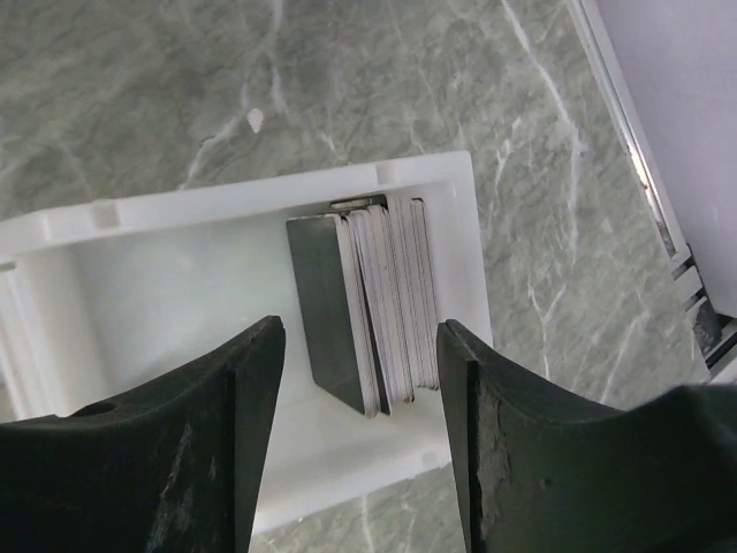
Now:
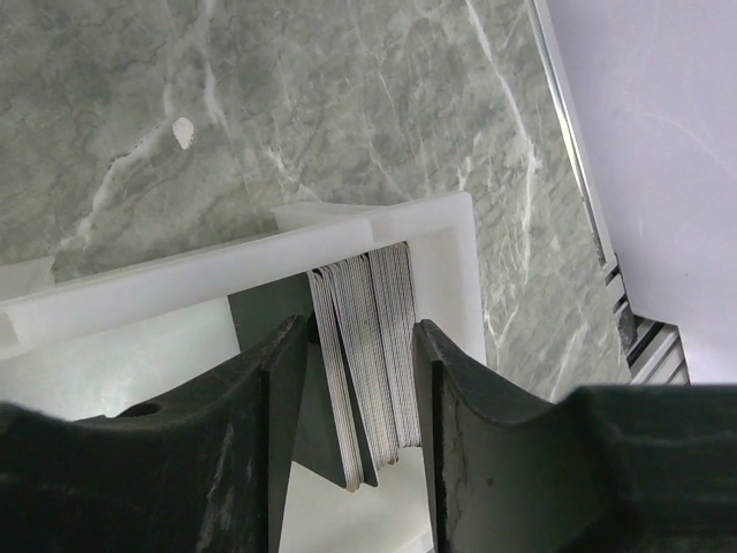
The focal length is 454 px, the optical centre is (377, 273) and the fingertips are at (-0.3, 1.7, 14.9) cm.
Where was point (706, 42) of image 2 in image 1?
out of view
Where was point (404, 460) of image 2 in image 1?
[419, 400]
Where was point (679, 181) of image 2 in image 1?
out of view
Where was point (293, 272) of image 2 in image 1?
[313, 204]
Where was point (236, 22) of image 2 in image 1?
[297, 33]
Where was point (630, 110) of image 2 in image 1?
[691, 92]
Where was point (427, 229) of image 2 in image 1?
[428, 180]
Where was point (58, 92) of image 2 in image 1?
[168, 92]
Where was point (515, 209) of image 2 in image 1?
[559, 190]
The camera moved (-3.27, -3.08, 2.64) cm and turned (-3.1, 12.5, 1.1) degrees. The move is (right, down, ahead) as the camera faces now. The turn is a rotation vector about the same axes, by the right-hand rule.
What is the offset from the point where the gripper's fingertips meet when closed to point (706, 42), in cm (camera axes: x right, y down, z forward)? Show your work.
Match in image 1: out of view, so can't triangulate
Depth by eye ≈ 24.2 cm
Right of the camera ≈ 17.8 cm
Down from the camera ≈ -12.5 cm
Offset = (right, down, depth) - fingertips = (17.8, -12.5, 24.2) - (-0.3, 1.7, 14.9) = (18.1, -14.2, 9.3) cm
Between the fingers? no
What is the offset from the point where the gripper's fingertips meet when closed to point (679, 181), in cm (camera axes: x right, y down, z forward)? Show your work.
Match in image 1: out of view, so can't triangulate
Depth by eye ≈ 30.1 cm
Right of the camera ≈ 20.3 cm
Down from the camera ≈ -6.2 cm
Offset = (right, down, depth) - fingertips = (20.3, -6.2, 30.1) - (-0.3, 1.7, 14.9) = (20.6, -7.9, 15.2) cm
Between the fingers? no
